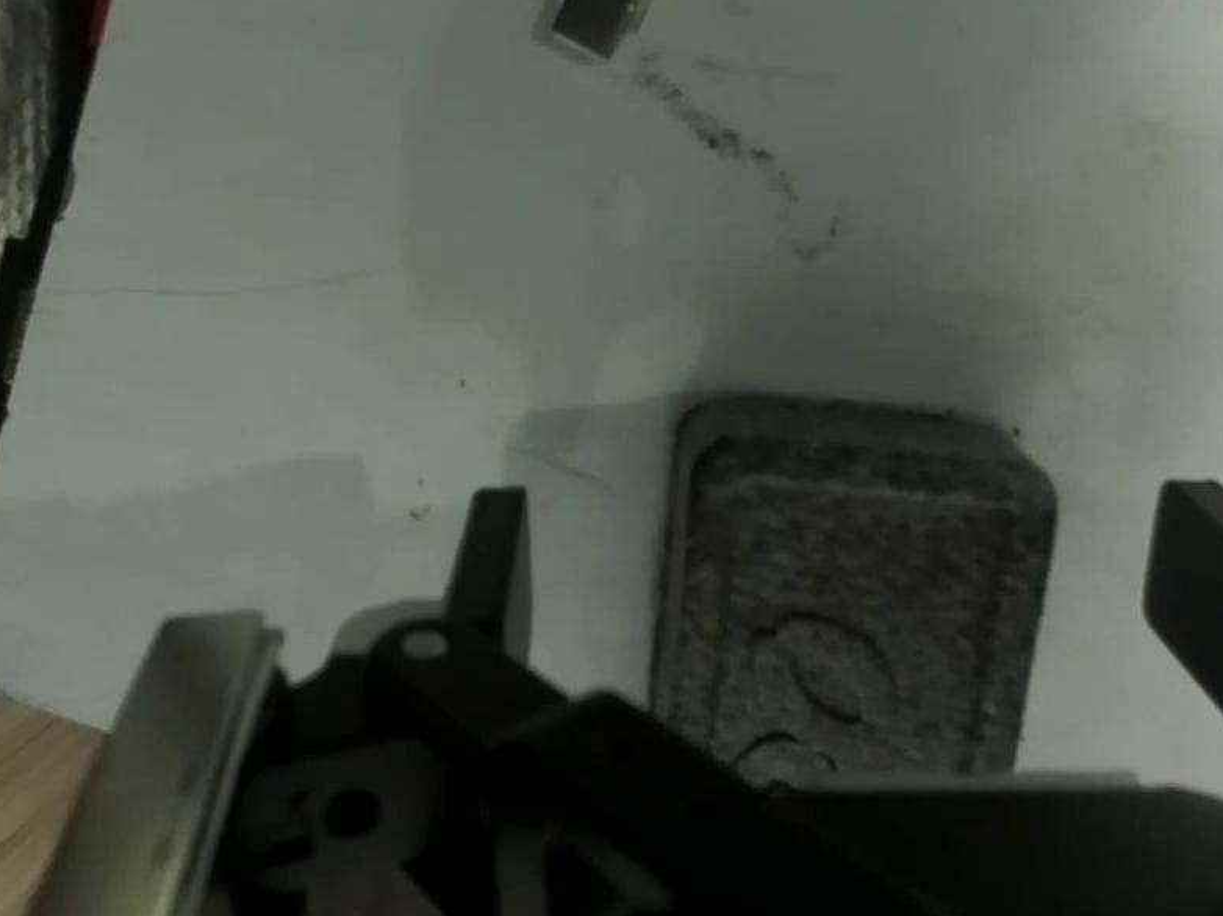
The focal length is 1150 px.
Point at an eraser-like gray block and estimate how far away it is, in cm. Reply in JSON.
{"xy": [867, 513], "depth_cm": 16.1}
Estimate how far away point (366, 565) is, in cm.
18.8
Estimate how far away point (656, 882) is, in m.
0.079
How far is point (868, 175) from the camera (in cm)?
17.4
